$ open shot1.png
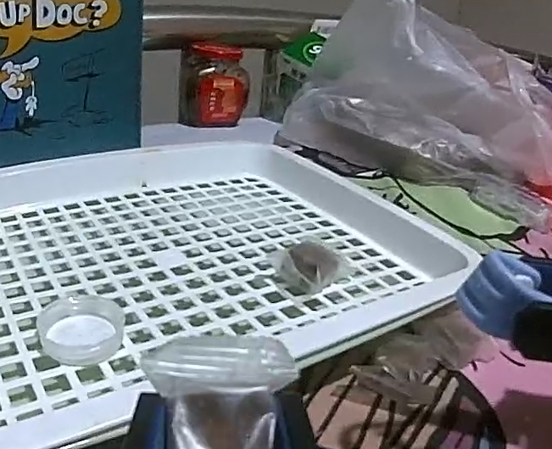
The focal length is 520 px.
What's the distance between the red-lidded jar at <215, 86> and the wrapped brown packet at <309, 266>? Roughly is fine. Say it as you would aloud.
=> three hundred ninety-four millimetres
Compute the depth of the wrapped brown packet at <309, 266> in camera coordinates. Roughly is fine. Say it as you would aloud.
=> two hundred eighty-four millimetres
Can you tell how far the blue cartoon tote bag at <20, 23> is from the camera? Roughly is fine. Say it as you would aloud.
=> four hundred thirty-four millimetres
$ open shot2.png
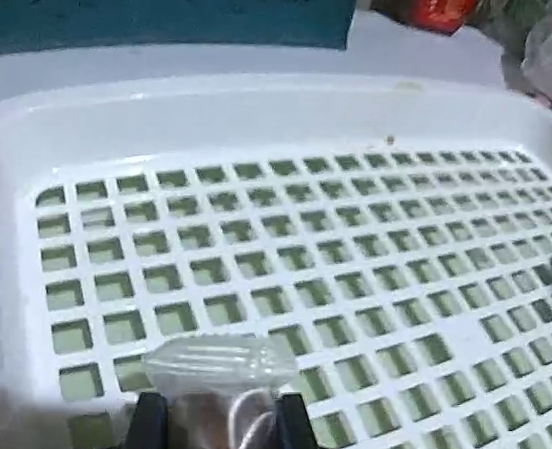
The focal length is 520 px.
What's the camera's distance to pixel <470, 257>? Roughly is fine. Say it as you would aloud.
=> two hundred three millimetres
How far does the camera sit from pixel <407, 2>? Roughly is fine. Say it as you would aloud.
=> four hundred thirty-eight millimetres
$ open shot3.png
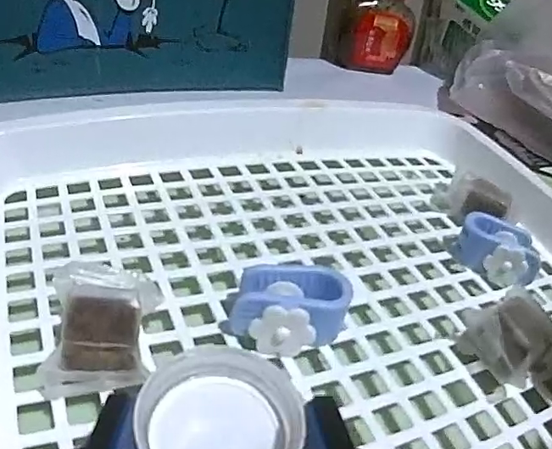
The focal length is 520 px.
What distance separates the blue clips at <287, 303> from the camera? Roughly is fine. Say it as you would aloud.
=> one hundred seventy-one millimetres
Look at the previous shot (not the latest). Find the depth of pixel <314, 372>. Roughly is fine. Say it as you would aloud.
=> one hundred forty-nine millimetres
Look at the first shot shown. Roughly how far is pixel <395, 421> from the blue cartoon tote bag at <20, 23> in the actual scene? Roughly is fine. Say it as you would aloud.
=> four hundred sixty-four millimetres
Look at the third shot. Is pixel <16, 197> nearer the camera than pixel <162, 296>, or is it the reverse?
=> pixel <162, 296>
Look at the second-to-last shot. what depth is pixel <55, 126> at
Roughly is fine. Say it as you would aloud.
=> one hundred eighty-two millimetres
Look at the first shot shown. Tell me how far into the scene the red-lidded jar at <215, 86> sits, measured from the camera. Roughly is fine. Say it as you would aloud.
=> six hundred seventeen millimetres
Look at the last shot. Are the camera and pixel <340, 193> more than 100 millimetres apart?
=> yes
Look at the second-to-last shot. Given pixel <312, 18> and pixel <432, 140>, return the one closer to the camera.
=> pixel <432, 140>
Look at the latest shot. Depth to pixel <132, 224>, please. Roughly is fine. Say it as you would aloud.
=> two hundred twenty-five millimetres
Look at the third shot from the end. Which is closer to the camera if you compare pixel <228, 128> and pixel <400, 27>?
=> pixel <400, 27>
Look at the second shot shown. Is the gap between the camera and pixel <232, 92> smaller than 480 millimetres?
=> yes
